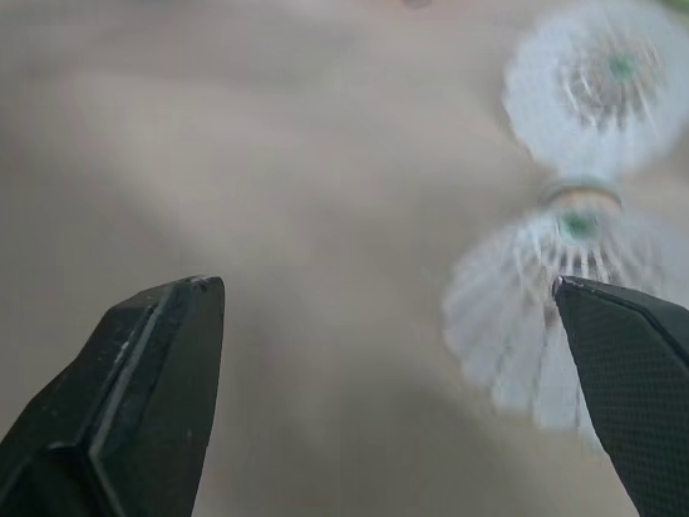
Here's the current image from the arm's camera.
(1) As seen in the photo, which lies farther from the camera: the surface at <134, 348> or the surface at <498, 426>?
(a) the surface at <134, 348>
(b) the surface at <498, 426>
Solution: b
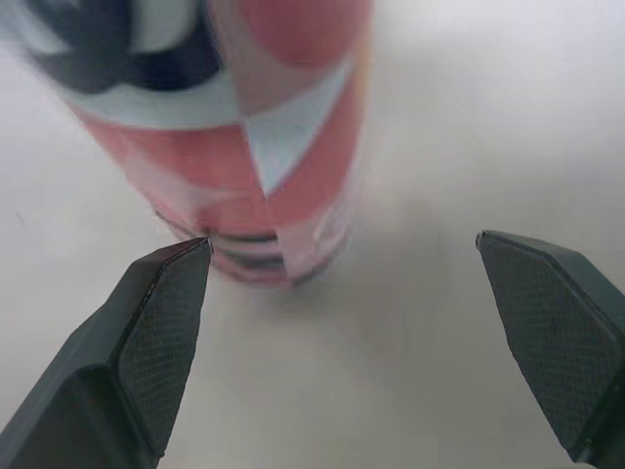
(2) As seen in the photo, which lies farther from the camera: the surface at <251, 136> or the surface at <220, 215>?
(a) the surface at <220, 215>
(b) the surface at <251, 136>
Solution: a
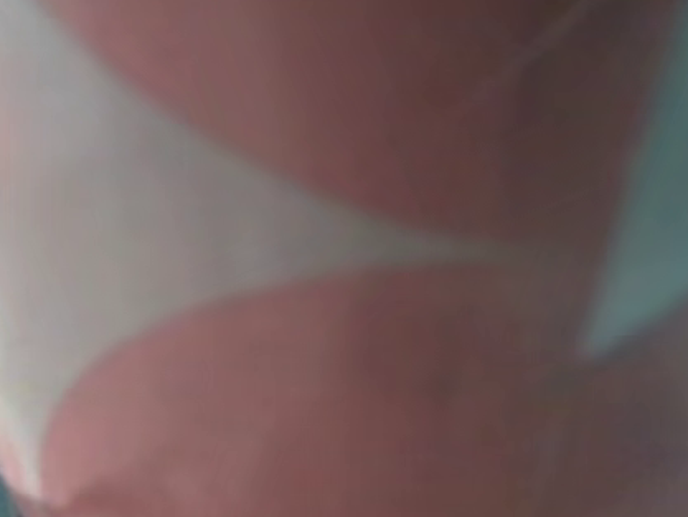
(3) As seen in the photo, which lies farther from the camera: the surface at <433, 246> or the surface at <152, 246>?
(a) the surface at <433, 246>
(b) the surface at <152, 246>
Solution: a
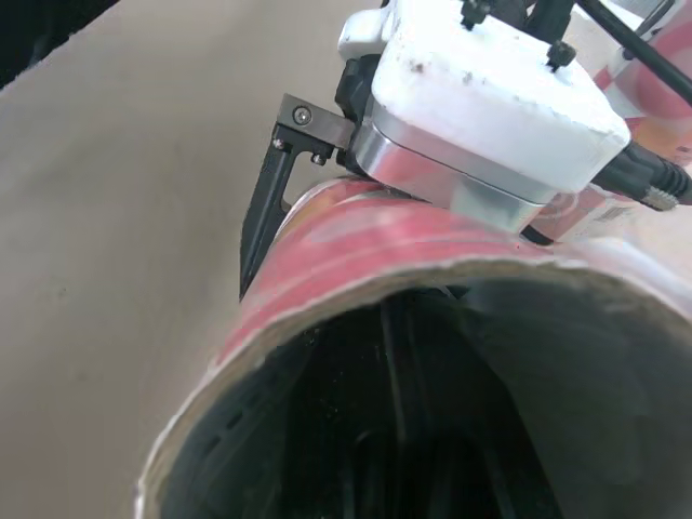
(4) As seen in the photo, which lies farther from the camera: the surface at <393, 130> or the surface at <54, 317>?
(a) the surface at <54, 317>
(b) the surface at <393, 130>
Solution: a
